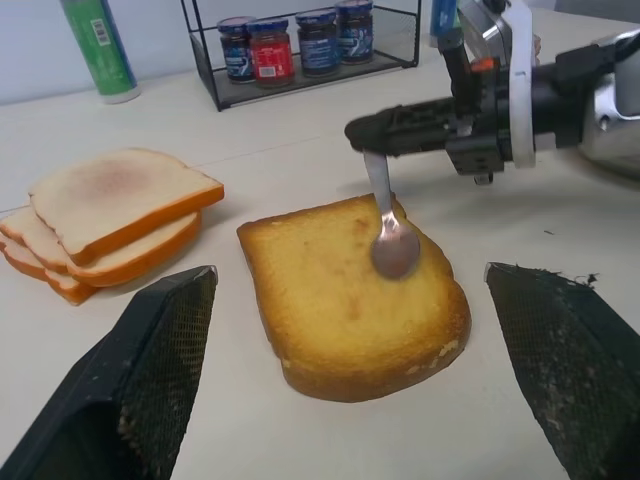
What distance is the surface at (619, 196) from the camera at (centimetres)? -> Approx. 27.9 cm
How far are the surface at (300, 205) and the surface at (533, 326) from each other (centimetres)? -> Approx. 23.8 cm
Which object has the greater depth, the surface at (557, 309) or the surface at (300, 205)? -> The surface at (300, 205)
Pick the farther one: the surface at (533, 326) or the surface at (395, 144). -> The surface at (395, 144)
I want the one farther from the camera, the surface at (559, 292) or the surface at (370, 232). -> The surface at (370, 232)
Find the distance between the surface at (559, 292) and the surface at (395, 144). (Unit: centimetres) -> Approx. 18.6 cm
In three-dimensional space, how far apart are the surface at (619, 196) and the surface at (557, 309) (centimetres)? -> Approx. 27.3 cm
